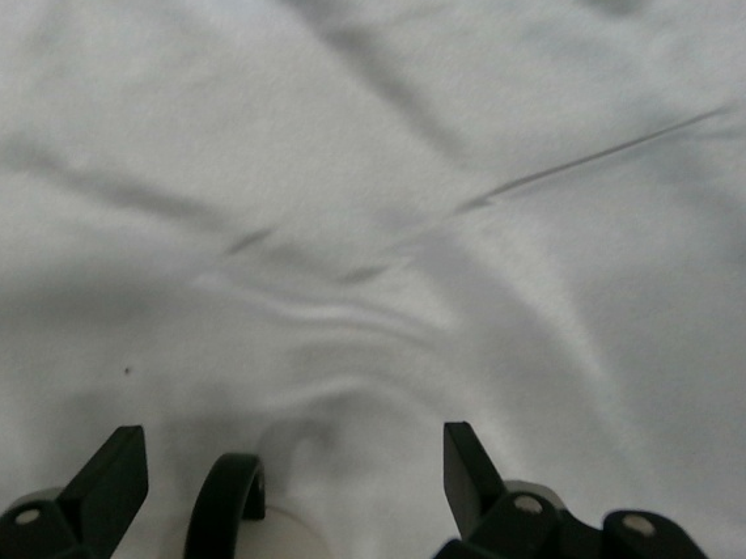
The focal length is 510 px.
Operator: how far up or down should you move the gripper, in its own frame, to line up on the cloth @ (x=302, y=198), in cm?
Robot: 7.4 cm up.
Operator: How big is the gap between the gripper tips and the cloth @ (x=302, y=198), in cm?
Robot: About 9.4 cm.
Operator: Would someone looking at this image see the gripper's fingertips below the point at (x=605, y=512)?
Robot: No.
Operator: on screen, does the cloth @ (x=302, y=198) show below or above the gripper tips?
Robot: Above.
